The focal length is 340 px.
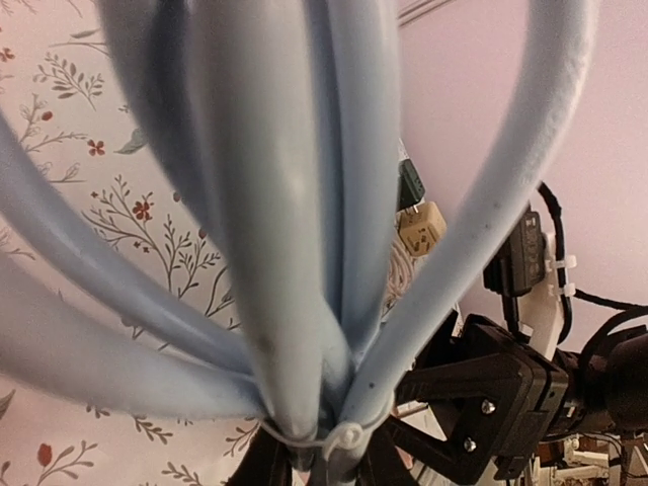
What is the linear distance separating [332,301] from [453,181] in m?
0.696

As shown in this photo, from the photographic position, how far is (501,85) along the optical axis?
60.9cm

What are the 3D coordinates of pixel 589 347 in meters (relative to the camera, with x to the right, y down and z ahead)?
(0.177, 0.072, 0.172)

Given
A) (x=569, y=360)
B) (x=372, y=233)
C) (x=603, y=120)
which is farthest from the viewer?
(x=603, y=120)

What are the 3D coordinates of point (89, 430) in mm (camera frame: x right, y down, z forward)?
(-114, 95, 126)

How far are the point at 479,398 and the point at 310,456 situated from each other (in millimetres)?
97

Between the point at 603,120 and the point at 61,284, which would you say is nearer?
the point at 61,284

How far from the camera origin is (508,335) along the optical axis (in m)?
0.175

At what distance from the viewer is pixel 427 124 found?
70.7 centimetres

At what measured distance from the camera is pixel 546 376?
12.1cm

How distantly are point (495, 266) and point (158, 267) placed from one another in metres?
0.193

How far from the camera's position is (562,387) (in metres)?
0.122

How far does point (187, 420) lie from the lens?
0.171 m

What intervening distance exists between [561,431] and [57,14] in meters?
0.435

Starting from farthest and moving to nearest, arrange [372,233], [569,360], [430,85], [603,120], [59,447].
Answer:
[430,85], [603,120], [569,360], [59,447], [372,233]

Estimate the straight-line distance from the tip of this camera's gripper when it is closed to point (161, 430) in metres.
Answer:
0.122

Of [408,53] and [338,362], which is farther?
[408,53]

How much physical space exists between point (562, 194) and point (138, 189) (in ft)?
2.312

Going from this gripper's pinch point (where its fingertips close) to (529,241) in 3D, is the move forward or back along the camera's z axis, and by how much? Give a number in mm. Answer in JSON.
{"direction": "forward", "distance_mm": 54}

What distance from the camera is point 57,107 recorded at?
0.517ft

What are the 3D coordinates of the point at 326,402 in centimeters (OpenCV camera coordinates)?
(0.1, 3.6, 7.0)

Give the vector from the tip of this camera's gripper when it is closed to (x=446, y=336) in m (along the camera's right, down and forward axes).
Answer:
(0.079, 0.010, 0.111)

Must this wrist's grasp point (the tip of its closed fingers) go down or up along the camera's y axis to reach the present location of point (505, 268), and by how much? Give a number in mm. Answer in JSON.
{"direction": "up", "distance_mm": 37}

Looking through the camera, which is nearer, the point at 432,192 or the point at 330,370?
the point at 330,370

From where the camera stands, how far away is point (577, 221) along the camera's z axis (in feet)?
1.824

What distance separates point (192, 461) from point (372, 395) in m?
0.160

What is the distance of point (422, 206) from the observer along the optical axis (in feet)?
1.628
